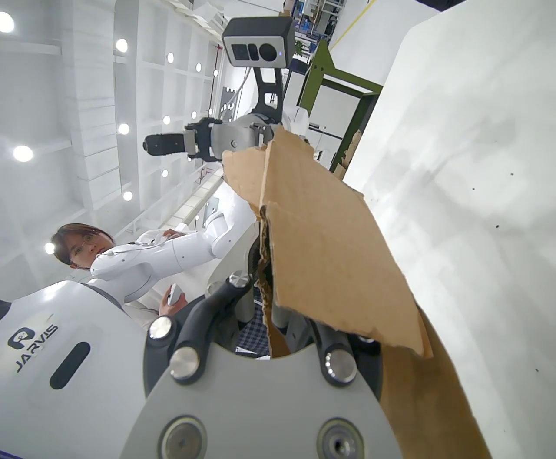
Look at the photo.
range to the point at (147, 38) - 3682 mm
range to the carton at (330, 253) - 78 mm
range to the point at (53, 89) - 2872 mm
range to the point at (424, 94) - 325 mm
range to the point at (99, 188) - 3781 mm
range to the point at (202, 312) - 71 mm
